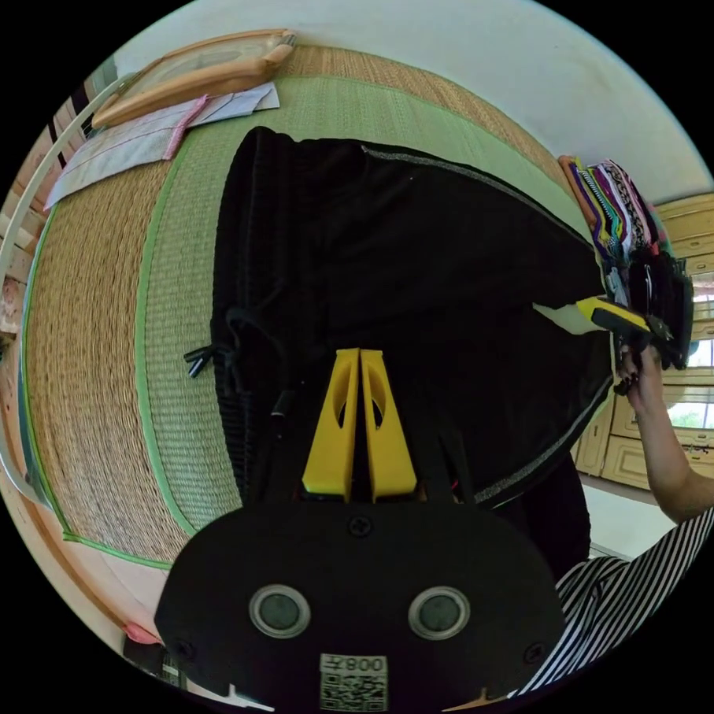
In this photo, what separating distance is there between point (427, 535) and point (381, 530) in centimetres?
1.2

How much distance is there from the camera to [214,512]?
17.2cm

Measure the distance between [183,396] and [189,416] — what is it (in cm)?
2.1

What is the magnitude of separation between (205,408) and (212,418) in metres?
0.01

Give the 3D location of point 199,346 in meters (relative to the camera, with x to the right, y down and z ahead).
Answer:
(-0.152, -0.010, 0.183)

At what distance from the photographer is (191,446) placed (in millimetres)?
174

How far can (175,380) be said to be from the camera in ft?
0.57

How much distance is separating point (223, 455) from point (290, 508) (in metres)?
0.19

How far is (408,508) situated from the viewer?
1.98 inches

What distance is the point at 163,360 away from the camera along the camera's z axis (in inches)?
6.73

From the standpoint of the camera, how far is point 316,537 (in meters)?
0.04

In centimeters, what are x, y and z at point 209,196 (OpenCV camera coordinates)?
(-17.3, -18.6, 18.3)

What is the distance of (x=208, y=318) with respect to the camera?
18.7 centimetres

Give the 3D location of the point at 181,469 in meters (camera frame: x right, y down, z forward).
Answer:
(-0.183, 0.116, 0.168)

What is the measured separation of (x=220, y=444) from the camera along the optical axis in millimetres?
184

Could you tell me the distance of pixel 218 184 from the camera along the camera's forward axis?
18.5 centimetres
